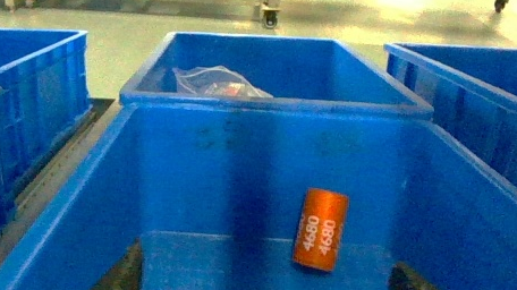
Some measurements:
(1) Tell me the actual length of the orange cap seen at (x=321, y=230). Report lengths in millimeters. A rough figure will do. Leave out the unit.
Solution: 82
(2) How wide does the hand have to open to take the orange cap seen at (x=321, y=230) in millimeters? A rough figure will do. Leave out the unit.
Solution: 42
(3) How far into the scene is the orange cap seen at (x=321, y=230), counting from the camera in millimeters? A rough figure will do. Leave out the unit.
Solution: 457
